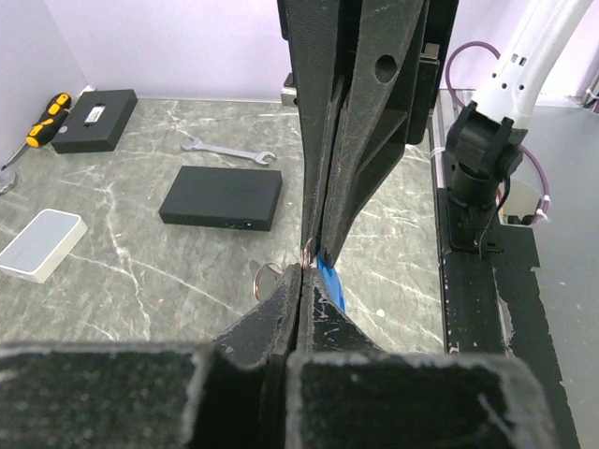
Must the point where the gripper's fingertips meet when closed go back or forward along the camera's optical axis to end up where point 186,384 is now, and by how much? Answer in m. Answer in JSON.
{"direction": "back", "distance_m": 0.116}

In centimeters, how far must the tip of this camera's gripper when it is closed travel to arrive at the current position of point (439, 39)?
11.2

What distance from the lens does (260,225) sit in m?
0.567

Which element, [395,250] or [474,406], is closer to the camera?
[474,406]

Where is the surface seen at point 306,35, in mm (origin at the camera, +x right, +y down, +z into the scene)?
(3, -67, 143)

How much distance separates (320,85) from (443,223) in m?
0.450

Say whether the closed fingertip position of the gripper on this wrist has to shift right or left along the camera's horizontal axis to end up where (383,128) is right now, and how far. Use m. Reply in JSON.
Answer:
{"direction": "right", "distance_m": 0.033}

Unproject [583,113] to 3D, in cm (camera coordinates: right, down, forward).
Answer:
(51.0, -19.9, 69.2)

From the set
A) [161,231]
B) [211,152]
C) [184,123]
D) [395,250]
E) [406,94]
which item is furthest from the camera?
[184,123]

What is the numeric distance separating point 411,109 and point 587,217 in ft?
1.672

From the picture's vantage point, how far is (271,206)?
575 mm

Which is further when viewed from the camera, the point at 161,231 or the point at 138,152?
the point at 138,152

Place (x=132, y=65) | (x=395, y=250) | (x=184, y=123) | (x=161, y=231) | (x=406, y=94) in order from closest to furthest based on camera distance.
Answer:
(x=406, y=94), (x=395, y=250), (x=161, y=231), (x=184, y=123), (x=132, y=65)

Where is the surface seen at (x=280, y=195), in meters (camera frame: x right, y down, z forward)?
(-0.028, -0.043, 0.617)

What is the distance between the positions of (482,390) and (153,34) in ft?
2.891

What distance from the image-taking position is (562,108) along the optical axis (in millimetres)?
706

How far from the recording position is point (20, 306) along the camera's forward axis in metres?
0.528

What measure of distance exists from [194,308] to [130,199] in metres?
0.234

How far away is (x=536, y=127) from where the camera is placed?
26.57 inches

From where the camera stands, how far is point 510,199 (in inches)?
22.55

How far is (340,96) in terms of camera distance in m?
0.148

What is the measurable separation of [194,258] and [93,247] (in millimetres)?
150

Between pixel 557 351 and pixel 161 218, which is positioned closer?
pixel 557 351

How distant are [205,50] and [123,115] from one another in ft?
0.650

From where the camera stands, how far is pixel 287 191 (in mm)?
622

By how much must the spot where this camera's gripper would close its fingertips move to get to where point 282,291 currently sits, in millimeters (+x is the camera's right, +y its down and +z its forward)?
(-7, 1, -33)

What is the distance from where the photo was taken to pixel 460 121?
1.586ft
